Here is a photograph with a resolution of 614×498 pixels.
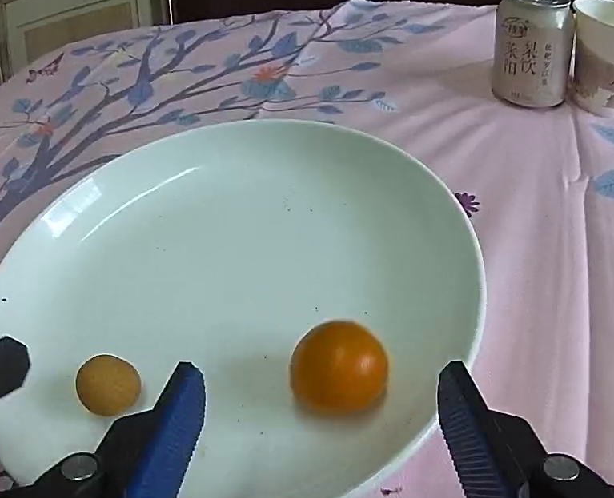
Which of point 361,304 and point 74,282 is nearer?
point 361,304

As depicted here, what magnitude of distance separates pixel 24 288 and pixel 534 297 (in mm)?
275

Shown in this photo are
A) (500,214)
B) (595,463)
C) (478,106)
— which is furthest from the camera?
(478,106)

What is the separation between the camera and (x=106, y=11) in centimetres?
110.5

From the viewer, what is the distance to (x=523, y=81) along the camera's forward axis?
345 mm

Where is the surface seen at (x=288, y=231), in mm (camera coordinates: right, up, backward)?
(-10, 10, -278)

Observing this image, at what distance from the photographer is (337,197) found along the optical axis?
28.6 cm

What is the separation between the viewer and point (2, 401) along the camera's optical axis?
191 mm

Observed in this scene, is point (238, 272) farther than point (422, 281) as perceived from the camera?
Yes

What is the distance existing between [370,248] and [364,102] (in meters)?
0.174

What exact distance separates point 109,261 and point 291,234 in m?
0.111

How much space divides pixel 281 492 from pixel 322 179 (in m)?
0.183

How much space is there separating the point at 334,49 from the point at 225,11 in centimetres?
79.0

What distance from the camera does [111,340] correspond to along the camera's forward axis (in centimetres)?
23.9

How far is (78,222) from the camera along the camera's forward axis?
0.284 meters

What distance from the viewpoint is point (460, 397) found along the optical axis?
10.1 centimetres

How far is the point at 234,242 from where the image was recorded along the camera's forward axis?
278mm

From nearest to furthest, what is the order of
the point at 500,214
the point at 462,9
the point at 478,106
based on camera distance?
the point at 500,214
the point at 478,106
the point at 462,9

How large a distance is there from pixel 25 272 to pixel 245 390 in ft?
0.494

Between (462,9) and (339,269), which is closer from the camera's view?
(339,269)

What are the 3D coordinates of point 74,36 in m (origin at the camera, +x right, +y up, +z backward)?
(-0.640, 0.579, -1.153)

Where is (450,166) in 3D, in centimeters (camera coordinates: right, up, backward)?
(9.5, 5.5, -31.5)

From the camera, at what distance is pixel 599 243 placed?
0.243m
